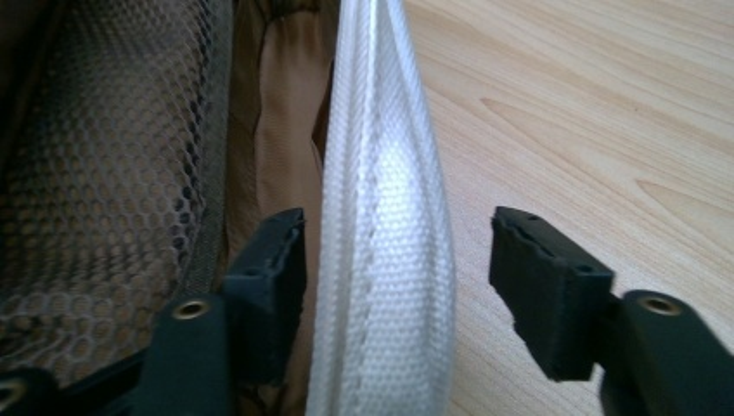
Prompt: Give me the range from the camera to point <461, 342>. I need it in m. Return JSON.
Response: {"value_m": 0.134}

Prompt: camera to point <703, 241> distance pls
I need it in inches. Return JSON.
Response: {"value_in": 5.7}

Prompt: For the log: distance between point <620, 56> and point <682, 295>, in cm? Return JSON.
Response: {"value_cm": 12.3}

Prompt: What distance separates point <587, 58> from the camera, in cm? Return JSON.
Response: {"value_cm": 19.1}

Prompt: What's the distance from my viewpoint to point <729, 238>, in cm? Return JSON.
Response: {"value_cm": 14.4}

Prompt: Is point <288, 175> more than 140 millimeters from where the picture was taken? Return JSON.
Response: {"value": true}

